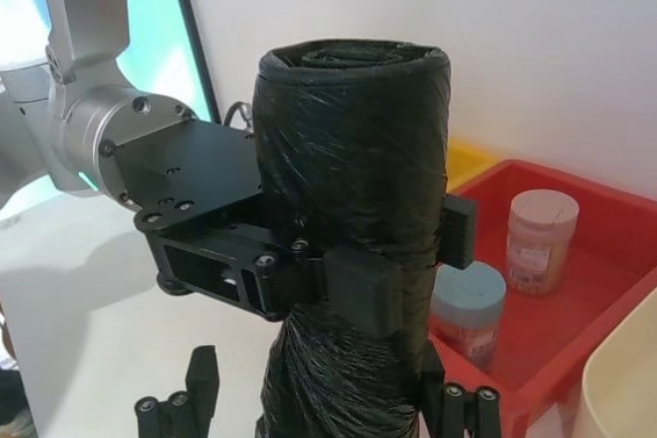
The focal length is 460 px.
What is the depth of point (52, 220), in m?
0.660
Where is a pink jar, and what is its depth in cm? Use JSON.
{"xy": [543, 215], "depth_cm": 35.7}
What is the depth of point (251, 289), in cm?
13.2
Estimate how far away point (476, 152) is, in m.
0.482
